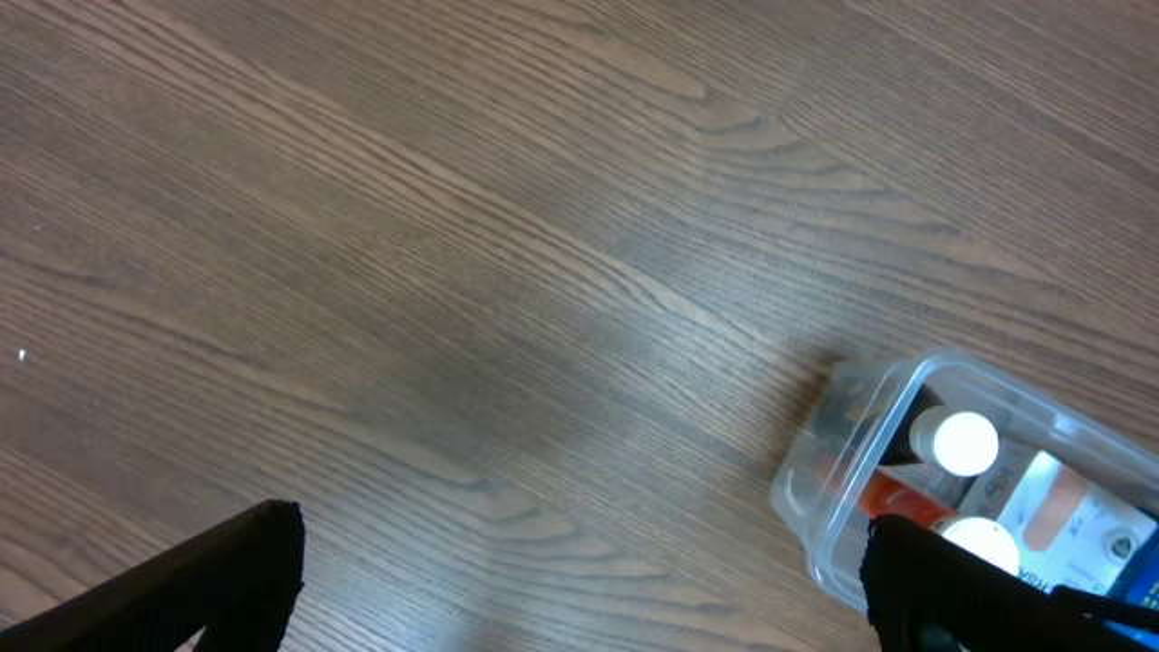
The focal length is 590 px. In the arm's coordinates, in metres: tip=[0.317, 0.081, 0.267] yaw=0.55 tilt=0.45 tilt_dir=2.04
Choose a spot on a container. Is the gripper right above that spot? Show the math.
Container: at (1036, 413)
Spot straight below the gripper: (561, 376)
Gap right in the image ≈ 0.240 m
Gap up in the image ≈ -0.009 m
Image right, in the arm's axes = (cos(yaw), sin(yaw)) = (cos(0.55), sin(0.55)) = (0.853, 0.523)
Image up, in the arm's axes = (-sin(yaw), cos(yaw)) = (-0.523, 0.853)
Move = gap right * image right + gap up * image up = 0.240 * (0.853, 0.523) + (-0.009) * (-0.523, 0.853) = (0.209, 0.118) m
Target = tip + move = (0.317, 0.081) + (0.209, 0.118) = (0.526, 0.199) m
Distance to move = sqrt(0.209^2 + 0.118^2) = 0.240 m
Lined up (within 0.02 m)? 0.240 >= 0.02, so no
